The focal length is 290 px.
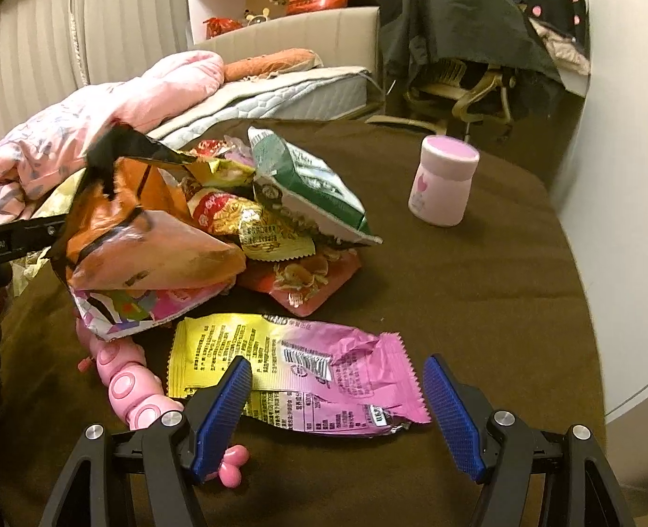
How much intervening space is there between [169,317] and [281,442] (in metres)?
0.088

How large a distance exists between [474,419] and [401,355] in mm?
84

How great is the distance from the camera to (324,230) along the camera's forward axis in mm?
166

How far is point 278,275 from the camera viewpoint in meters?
0.174

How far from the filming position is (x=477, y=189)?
283mm

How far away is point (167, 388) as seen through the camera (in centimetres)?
12.9

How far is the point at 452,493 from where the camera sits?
97mm

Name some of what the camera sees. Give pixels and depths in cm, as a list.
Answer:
- brown table (479,299): 18.3 cm
- chair (474,92): 78.9 cm
- pink toy (125,384): 11.3 cm
- orange wrapper (149,238): 11.8 cm

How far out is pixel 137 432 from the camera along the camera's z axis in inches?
2.58

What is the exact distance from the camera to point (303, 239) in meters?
0.174

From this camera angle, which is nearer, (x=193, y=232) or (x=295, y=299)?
(x=193, y=232)

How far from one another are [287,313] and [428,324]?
87 mm

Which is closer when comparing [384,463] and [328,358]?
[384,463]

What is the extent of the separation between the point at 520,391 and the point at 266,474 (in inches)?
5.86

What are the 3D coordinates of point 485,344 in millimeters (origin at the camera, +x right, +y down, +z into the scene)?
(100, 49, 157)

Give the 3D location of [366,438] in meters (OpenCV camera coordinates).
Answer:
(0.020, 0.085, 0.122)

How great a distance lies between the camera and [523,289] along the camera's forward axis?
188mm

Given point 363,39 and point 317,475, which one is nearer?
point 317,475
